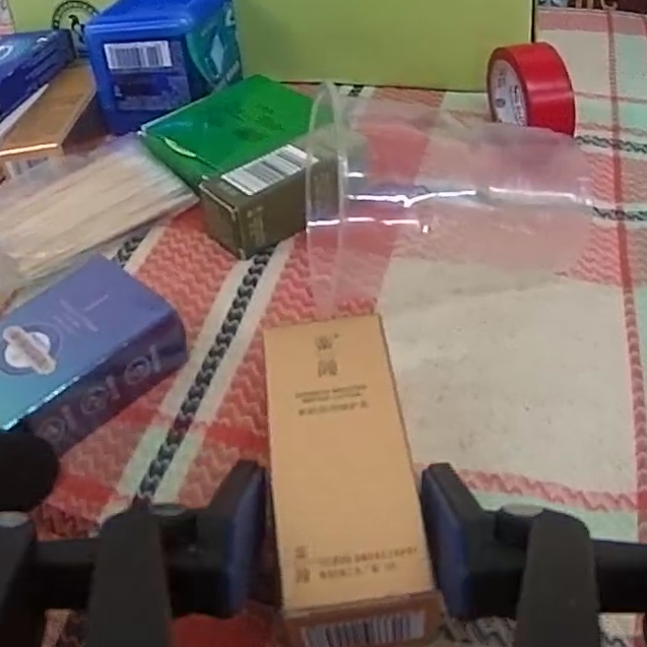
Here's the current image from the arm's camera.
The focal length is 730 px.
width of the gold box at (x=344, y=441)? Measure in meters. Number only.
0.027
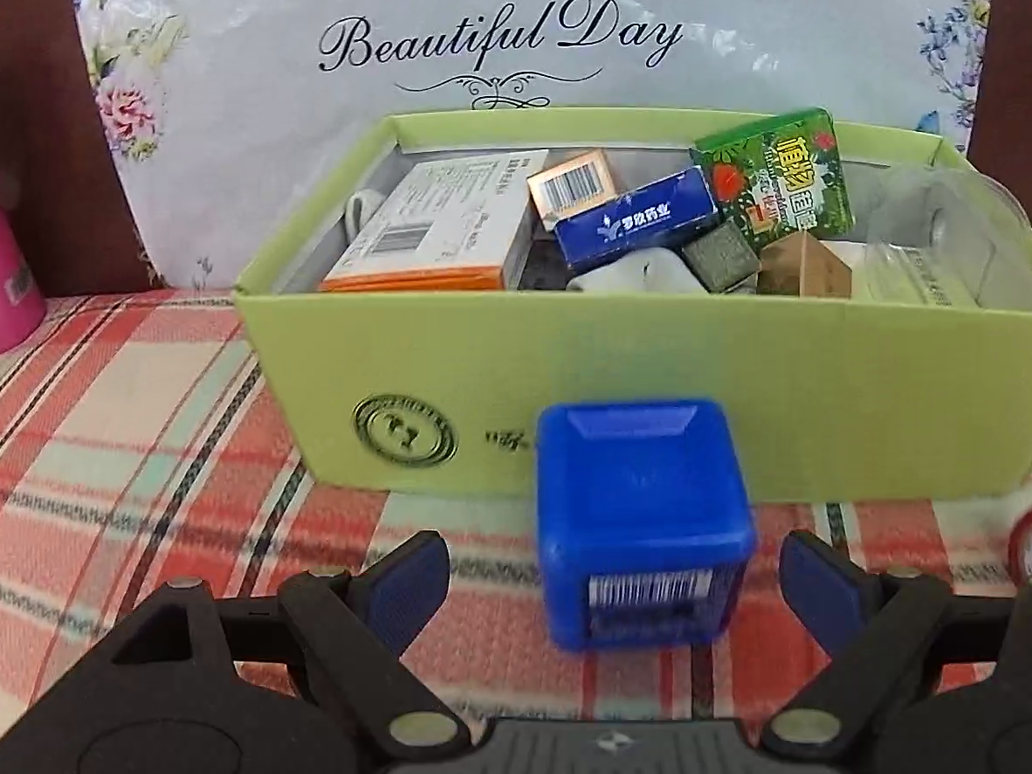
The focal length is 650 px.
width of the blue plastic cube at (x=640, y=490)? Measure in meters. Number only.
0.054
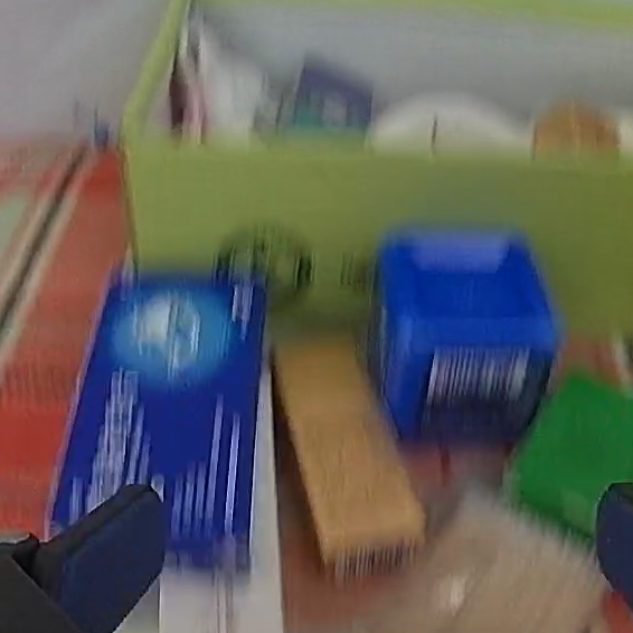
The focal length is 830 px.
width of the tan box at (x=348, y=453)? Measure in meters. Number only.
0.033
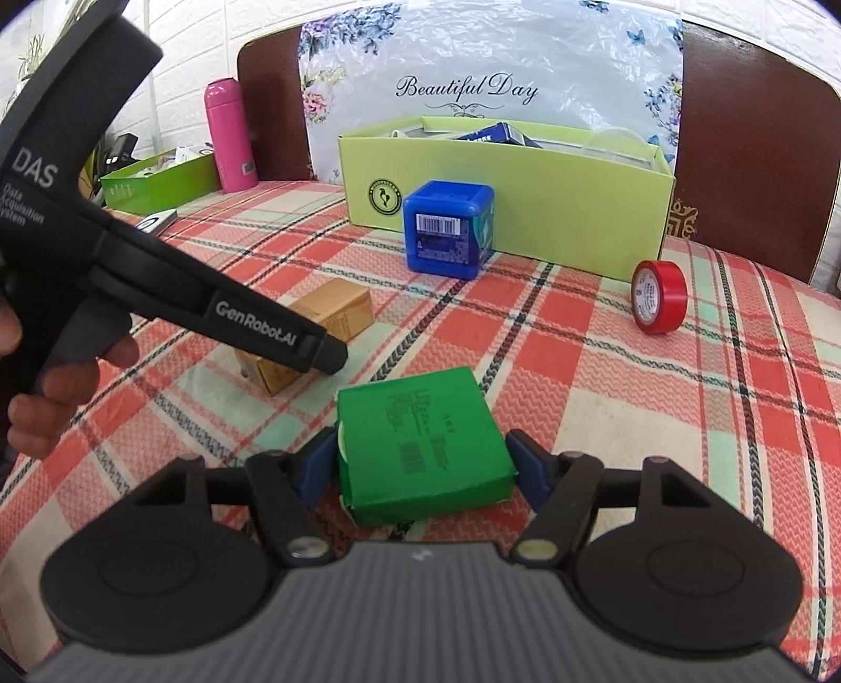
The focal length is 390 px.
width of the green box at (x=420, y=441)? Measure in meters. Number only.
0.055
